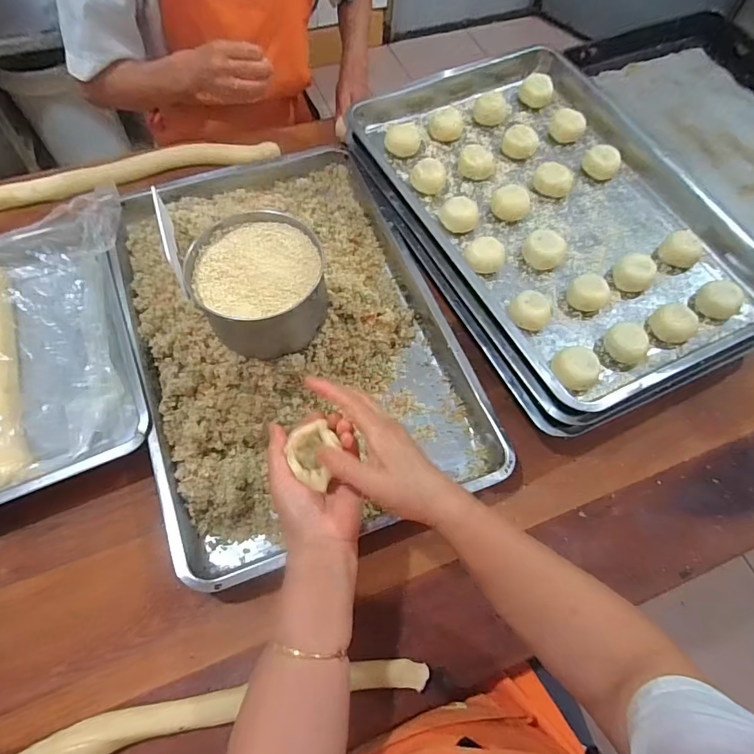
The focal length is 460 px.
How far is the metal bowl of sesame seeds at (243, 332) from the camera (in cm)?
49.9
